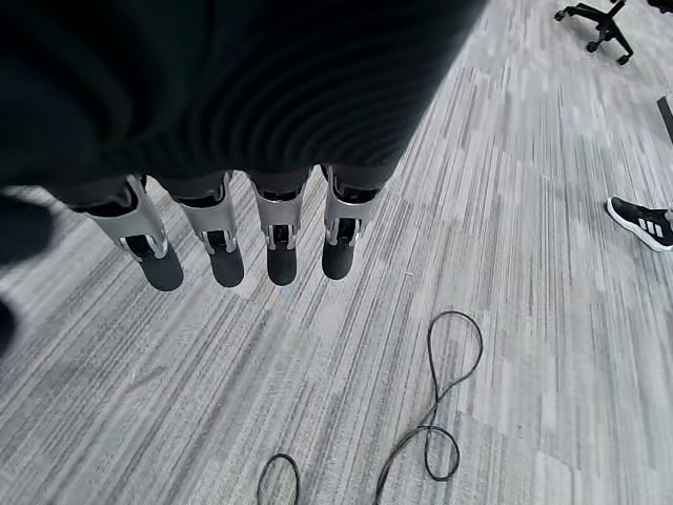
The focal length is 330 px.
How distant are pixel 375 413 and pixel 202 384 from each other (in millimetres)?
290

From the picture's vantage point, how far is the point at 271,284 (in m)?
0.636

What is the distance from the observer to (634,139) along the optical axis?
132.9 cm

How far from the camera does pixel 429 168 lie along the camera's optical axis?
93.9 centimetres

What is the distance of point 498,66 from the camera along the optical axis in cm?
132.5

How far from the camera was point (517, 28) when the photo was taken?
5.094 feet

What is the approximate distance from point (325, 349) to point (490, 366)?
353mm

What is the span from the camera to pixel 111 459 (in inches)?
17.57

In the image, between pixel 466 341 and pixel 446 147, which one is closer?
pixel 466 341

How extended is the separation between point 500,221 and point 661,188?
862 millimetres

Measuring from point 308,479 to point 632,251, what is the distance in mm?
1151

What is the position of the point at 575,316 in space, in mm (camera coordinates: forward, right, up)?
(820, 640, -114)

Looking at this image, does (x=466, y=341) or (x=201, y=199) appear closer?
(x=201, y=199)

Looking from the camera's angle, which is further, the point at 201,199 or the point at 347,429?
the point at 347,429

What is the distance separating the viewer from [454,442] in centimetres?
57.7

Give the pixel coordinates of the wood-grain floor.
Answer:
(525, 348)

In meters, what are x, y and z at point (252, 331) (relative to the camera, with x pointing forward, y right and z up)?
(0.577, -0.115, -0.108)

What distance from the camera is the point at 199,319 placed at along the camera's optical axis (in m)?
0.565
